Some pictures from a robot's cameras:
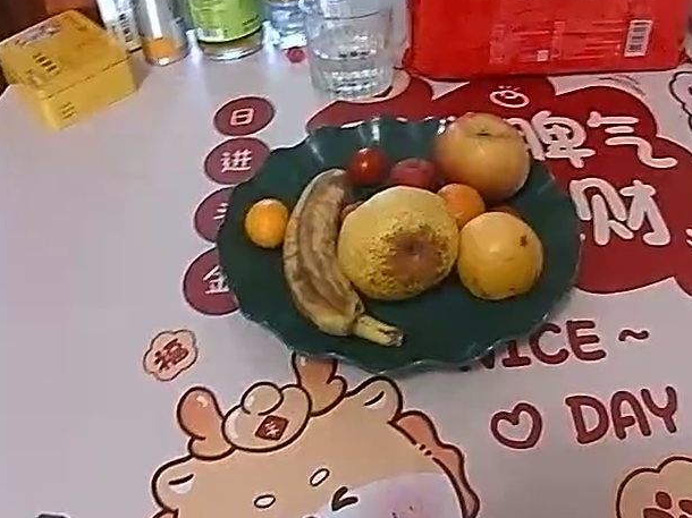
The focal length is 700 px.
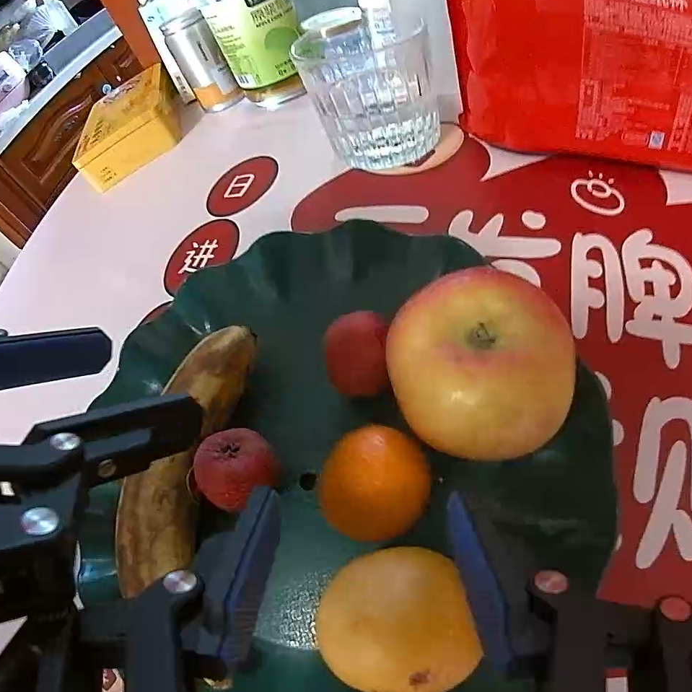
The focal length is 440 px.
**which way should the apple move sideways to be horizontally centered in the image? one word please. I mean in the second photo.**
left

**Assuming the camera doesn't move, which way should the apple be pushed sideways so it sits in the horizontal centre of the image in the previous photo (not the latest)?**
left

